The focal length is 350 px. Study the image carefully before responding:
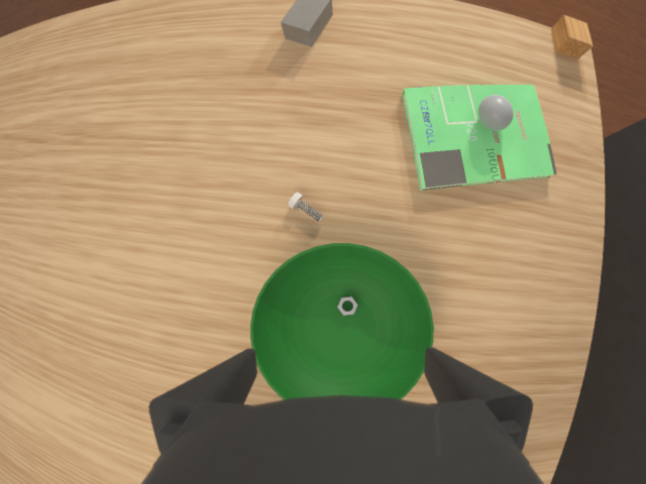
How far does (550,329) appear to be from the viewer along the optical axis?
377mm

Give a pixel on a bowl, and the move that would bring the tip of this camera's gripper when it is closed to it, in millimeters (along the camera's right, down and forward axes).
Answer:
[333, 341], offset (5, 64, 256)

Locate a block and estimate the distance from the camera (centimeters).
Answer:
(307, 20), 37.8 centimeters

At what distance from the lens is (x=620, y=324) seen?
1.957 ft

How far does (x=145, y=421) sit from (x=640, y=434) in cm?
91.1

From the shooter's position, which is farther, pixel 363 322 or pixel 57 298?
pixel 57 298

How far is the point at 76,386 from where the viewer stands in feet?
1.378

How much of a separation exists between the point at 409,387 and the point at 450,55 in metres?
0.411

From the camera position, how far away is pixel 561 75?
389mm

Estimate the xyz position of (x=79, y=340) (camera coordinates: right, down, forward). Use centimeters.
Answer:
(-36.0, 14.4, 42.2)

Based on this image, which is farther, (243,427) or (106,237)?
(106,237)

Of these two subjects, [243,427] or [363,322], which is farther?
[363,322]

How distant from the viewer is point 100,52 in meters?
0.441

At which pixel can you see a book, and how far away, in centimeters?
(470, 144), 37.7 centimeters

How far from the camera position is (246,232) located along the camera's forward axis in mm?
409

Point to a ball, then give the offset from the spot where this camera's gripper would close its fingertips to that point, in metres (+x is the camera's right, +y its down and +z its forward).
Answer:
(496,112), offset (0.182, -0.193, 0.200)

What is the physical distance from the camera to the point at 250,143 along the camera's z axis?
0.414 metres

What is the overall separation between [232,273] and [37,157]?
1.339ft

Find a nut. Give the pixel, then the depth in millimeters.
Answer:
[350,311], 383 millimeters

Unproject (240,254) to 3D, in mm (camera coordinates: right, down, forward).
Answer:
(-97, 15, 409)

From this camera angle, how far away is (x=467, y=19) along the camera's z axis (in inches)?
15.81

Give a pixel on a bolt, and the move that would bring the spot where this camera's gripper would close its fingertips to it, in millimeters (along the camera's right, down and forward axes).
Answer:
(304, 207), offset (-28, -88, 255)

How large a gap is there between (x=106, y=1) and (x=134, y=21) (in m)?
1.456
